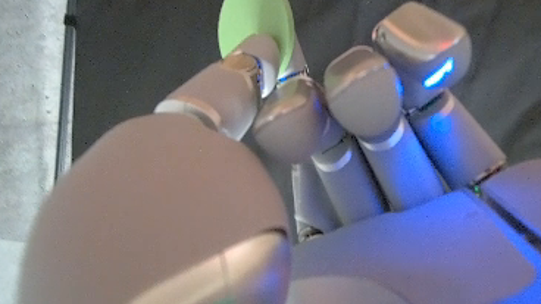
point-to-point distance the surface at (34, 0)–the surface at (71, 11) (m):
0.061
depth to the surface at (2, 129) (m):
0.775
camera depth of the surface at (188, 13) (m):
0.671
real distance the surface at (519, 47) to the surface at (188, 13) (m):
0.594
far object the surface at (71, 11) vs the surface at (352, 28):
surface at (71, 11)
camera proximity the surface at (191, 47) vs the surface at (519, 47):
surface at (519, 47)
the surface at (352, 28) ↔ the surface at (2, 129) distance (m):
0.738
